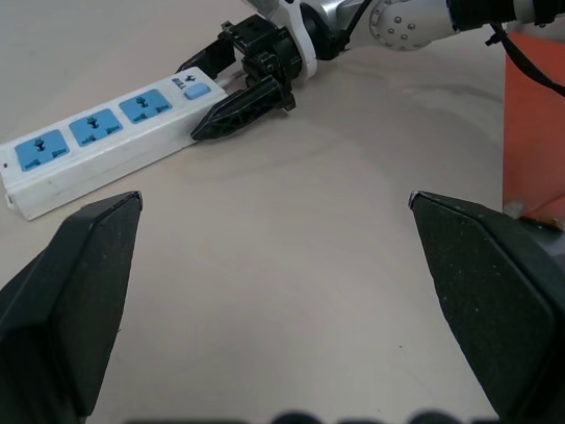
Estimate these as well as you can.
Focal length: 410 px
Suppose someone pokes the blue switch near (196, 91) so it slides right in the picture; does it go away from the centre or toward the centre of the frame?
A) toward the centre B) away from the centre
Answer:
A
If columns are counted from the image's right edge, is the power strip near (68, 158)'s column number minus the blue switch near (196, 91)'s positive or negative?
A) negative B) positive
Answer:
B
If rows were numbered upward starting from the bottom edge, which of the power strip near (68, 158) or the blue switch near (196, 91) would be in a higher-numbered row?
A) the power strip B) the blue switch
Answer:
B
